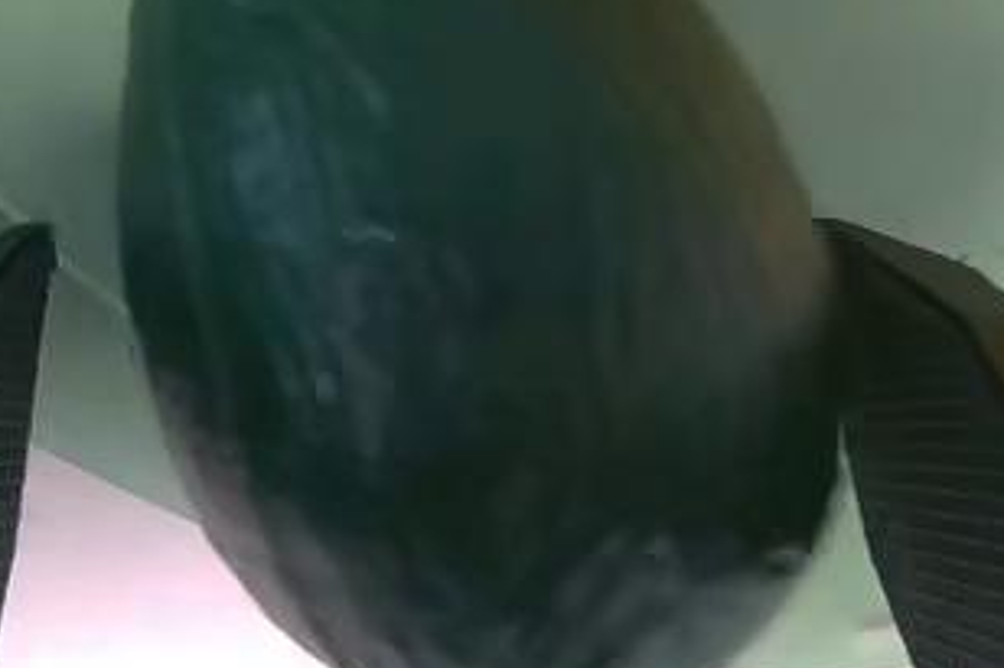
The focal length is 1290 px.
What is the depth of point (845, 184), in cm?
14.3
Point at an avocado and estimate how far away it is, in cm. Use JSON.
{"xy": [484, 288], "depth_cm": 9.1}
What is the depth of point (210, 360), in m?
0.101
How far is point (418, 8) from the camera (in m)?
0.094
